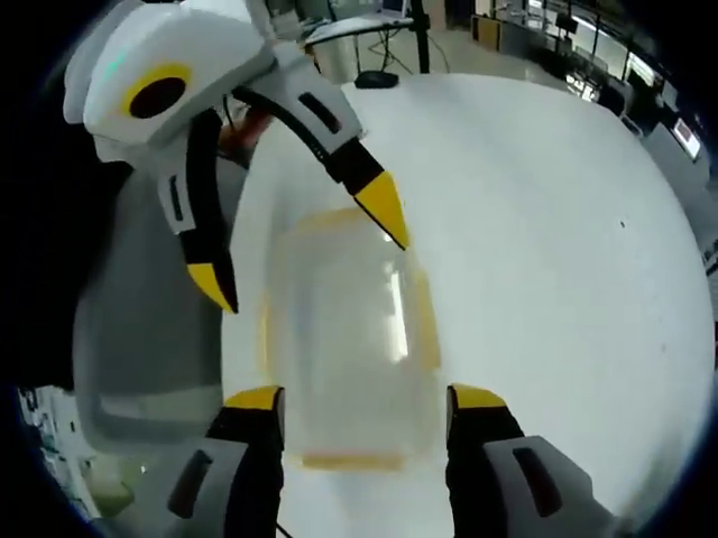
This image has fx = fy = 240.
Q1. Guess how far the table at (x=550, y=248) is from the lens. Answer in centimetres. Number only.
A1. 20.5

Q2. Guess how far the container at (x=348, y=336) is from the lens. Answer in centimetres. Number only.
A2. 21.2

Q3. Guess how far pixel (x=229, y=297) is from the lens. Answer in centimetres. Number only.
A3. 14.7

